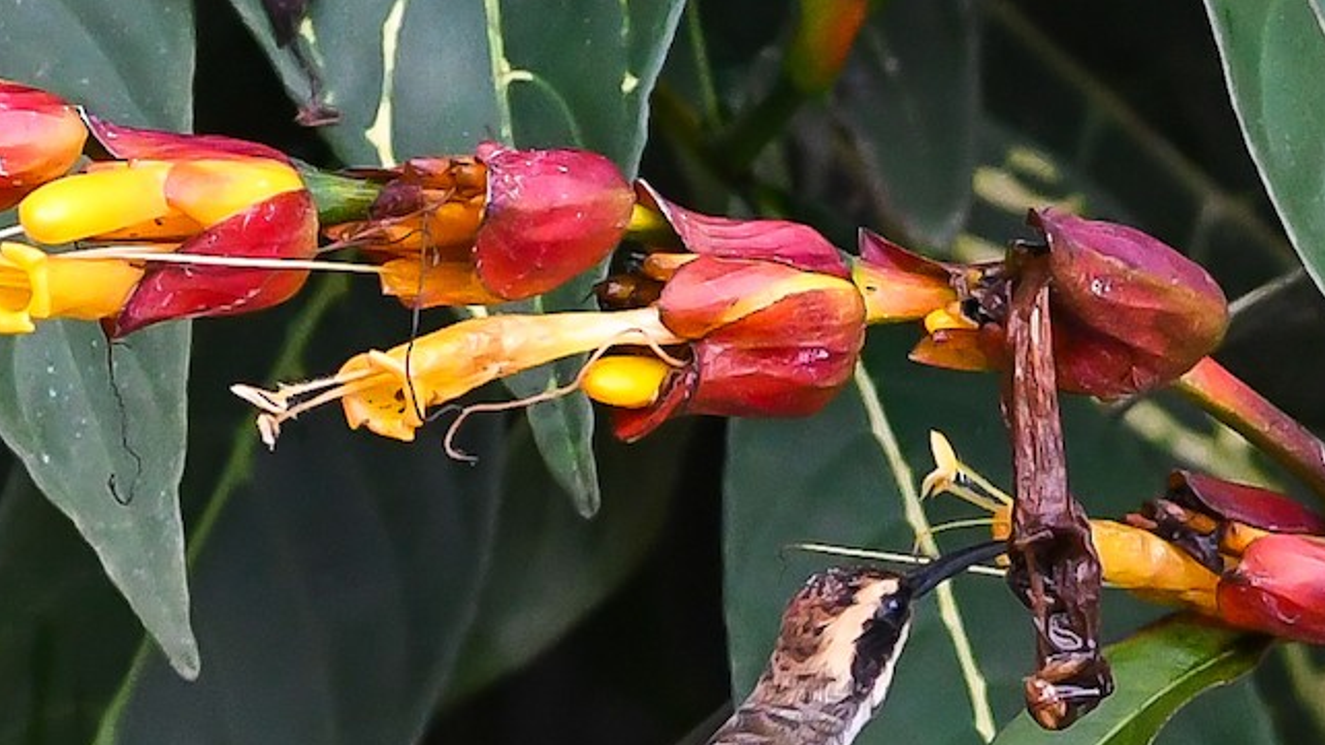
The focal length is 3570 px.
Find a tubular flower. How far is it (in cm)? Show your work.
Location: (448, 366)
Edges: (261, 415), (657, 320)
Size in the image = √((657 - 261)² + (415 - 320)²) = 407 px
Real size ≈ 4.2 cm
Depth = focal length · real size / size in the image = 3570 · 4.2 / 407 = 36.8 cm
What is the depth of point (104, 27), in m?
0.44
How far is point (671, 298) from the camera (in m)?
0.36
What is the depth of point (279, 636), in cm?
53.8
